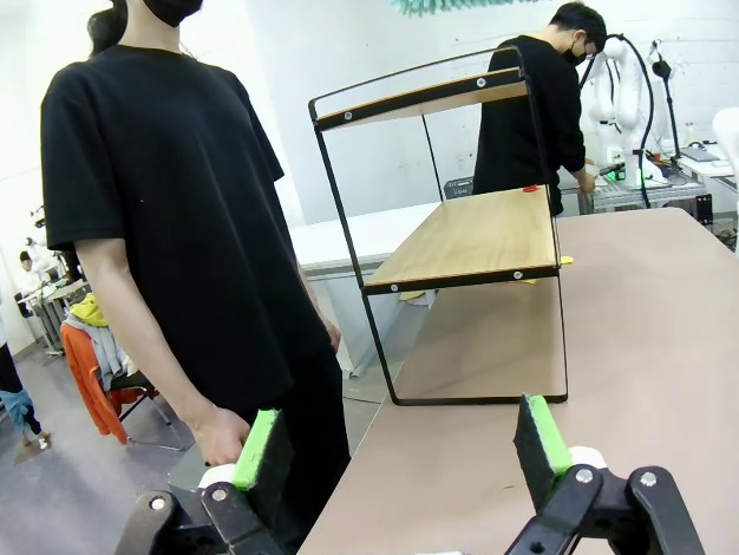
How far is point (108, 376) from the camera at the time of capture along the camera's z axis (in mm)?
1925

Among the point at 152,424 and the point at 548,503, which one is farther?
the point at 152,424

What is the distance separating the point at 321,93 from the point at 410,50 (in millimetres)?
1461

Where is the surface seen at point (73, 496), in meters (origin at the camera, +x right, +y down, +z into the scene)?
(-1.574, 1.153, 1.663)

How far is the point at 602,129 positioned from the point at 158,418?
3.44 meters

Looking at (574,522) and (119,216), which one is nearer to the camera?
(574,522)

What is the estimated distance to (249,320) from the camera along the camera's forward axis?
63.3 cm

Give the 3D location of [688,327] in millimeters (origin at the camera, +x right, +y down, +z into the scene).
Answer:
(429, 65, 459)

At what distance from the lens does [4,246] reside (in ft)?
13.55

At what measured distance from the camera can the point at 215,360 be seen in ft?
1.98

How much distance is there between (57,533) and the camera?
1392 mm

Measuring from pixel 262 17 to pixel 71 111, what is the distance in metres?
1.78

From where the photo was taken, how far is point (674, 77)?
106.07 inches

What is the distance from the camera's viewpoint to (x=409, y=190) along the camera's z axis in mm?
3295

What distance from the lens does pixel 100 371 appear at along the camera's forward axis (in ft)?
6.21

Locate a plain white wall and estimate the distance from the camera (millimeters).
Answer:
(346,60), 2767 millimeters

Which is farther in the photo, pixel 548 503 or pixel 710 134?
pixel 710 134

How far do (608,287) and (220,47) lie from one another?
6.623ft
